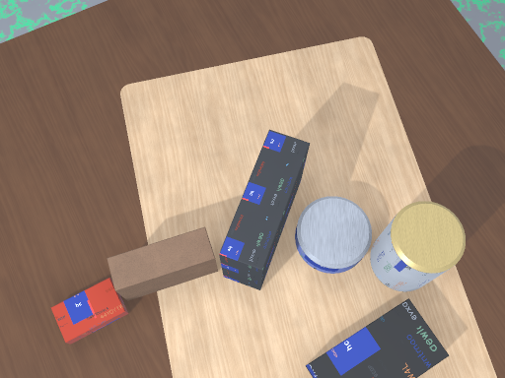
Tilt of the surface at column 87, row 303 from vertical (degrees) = 90
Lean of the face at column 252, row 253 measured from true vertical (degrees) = 90
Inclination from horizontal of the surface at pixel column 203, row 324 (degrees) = 0
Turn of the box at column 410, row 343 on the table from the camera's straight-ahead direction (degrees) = 57
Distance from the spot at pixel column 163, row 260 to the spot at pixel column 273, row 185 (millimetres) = 140
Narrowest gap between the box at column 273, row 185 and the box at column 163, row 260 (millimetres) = 8
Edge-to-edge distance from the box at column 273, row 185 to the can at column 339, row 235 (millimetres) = 14
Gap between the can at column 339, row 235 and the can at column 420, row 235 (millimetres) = 6
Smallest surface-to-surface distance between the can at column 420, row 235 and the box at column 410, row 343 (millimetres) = 13
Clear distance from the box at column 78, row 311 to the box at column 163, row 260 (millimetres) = 5
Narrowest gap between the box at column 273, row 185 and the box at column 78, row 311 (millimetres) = 114
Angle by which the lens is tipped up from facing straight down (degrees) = 20
